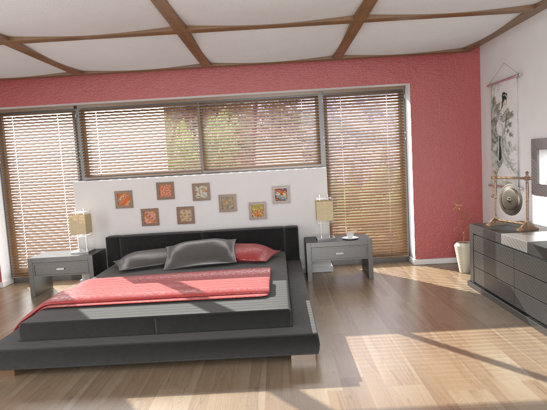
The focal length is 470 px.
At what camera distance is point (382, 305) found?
412 centimetres

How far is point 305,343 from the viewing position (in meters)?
3.04

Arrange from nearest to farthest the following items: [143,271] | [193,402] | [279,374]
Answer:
[193,402] → [279,374] → [143,271]

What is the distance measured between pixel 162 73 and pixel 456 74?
334 centimetres

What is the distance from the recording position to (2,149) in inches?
223

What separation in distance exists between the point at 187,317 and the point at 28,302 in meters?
2.59

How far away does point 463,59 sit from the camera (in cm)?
536

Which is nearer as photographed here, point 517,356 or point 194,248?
point 517,356

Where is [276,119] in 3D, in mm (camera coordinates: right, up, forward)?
(41, 1011, 5621)

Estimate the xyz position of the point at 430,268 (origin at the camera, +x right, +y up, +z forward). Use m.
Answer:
(1.77, -0.72, 5.36)

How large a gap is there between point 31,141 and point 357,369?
186 inches

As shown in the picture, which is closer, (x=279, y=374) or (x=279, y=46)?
(x=279, y=374)

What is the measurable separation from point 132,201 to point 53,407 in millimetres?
3034

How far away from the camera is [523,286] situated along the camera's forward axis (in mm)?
3554

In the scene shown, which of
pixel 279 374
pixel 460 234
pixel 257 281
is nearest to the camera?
pixel 279 374

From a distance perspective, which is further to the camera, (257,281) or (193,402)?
(257,281)

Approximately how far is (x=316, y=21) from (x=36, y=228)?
4.18 m

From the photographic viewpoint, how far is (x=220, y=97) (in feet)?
18.3

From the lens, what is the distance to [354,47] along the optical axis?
461 centimetres

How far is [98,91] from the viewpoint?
5420 millimetres

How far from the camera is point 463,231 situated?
5.53 m

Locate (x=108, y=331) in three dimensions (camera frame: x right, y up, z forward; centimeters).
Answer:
(-112, -86, 320)

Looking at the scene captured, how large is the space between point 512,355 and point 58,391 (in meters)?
2.80
